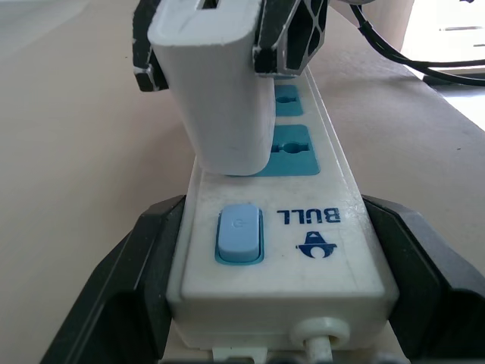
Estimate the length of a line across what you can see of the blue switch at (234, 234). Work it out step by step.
Real size ~ 1.1 cm
Endpoints: (217, 234), (261, 234)
Size in the image = 261 - 217 = 44 px
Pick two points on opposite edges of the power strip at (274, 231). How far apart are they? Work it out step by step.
Real size ~ 6.0 cm
Endpoints: (170, 272), (360, 198)
Size in the image = sqrt((360 - 170)**2 + (272 - 198)**2) = 204 px
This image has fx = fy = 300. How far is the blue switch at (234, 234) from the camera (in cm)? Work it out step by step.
Distance from the camera = focal length * real size / size in the image = 300 * 1.1 / 44 = 7.5 cm
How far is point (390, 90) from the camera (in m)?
0.214
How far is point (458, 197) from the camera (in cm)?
13.4
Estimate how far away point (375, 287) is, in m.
0.069
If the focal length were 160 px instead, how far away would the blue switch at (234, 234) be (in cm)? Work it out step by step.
Distance from the camera = focal length * real size / size in the image = 160 * 1.1 / 44 = 4.0 cm
